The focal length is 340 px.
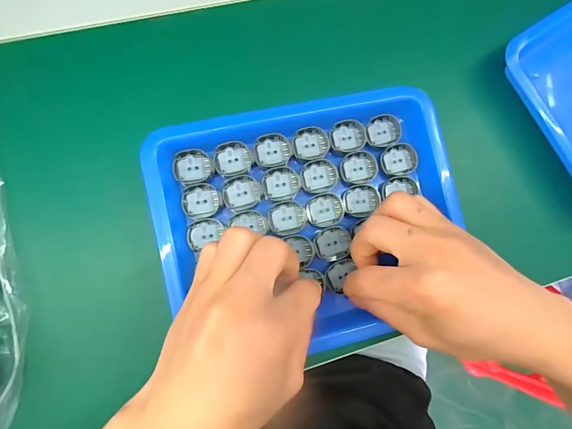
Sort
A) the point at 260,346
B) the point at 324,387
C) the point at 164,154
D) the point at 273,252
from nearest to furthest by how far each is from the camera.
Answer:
the point at 260,346 → the point at 273,252 → the point at 164,154 → the point at 324,387

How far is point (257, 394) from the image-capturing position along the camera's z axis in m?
0.17

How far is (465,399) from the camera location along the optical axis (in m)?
1.01

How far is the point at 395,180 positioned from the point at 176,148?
0.17 metres

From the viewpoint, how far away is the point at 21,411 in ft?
0.74

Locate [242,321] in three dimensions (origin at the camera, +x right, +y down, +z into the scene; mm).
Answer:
(-21, 53, 171)

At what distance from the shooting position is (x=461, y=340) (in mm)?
184

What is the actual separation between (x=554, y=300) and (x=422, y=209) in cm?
9.5

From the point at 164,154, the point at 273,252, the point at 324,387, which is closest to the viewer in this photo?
the point at 273,252

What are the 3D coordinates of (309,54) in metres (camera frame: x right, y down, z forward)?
(0.024, -0.161, 0.340)

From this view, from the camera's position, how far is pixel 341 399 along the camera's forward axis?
353mm

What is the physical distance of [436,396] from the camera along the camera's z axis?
1.02m

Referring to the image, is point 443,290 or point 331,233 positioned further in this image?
point 331,233

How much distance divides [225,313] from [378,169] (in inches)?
6.35

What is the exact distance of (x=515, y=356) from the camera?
182mm

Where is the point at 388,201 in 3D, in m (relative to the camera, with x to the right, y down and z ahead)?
(0.065, -0.008, 0.212)

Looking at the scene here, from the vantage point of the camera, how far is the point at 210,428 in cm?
16.7

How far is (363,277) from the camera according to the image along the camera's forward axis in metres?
0.21

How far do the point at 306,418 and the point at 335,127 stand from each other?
0.920 ft

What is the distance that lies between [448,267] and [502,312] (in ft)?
0.14

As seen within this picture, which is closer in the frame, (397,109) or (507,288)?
(507,288)

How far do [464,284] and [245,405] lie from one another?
5.13 inches
